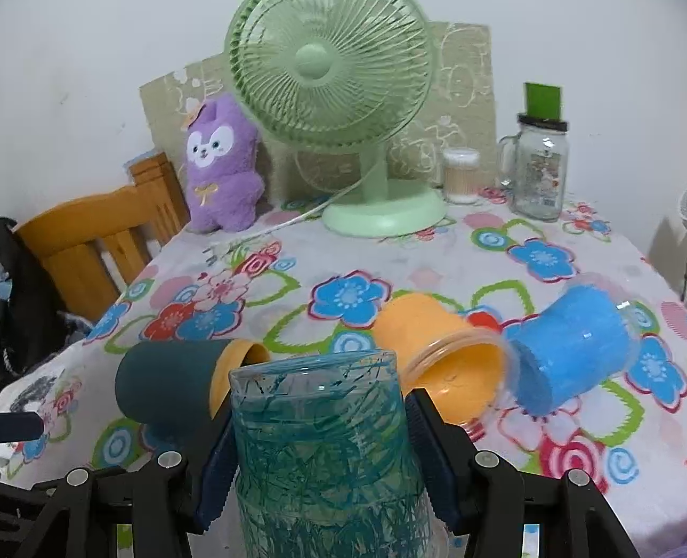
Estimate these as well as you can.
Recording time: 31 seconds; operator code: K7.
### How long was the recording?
The recording was 31 seconds long.

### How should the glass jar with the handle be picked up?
Grip it firmly but gently by its handle or body and keep it upright, since glass can break.

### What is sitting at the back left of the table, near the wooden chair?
It is a purple plush toy with a white face.

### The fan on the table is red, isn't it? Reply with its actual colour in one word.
Green

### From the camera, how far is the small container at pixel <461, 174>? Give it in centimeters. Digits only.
43.6

